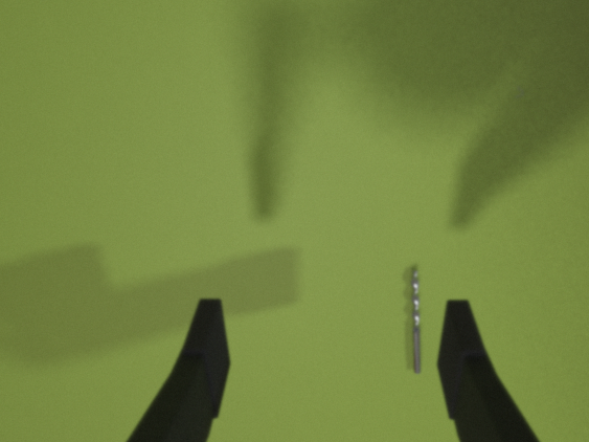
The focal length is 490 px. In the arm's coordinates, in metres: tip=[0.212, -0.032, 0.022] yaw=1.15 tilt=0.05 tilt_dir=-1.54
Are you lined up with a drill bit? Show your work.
Drill bit: at (416, 327)
Where the gripper would land: (339, 242)
Offset right in the picture: about 0.032 m
Offset up in the picture: about -0.039 m
Picture right, in the arm's axes = (cos(yaw), sin(yaw)) = (cos(1.15), sin(1.15)) = (0.408, 0.913)
Picture up, in the arm's axes = (-sin(yaw), cos(yaw)) = (-0.913, 0.408)
Move = offset right * picture right + offset up * picture up = 0.032 * (0.408, 0.913) + (-0.039) * (-0.913, 0.408) = (0.049, 0.013) m
New position = tip + move = (0.212, -0.032) + (0.049, 0.013) = (0.261, -0.019) m
Distance to move = sqrt(0.049^2 + 0.013^2) = 0.051 m
Lined up (within 0.02 m)? 0.051 >= 0.02, so no
